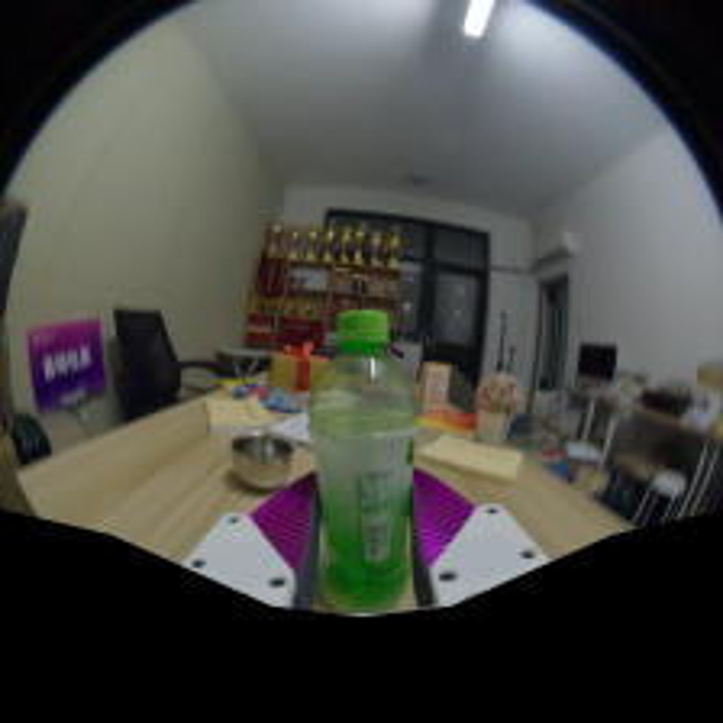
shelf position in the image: (324, 285)
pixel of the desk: (146, 479)
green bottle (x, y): (363, 453)
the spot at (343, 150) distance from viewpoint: 7.7 feet
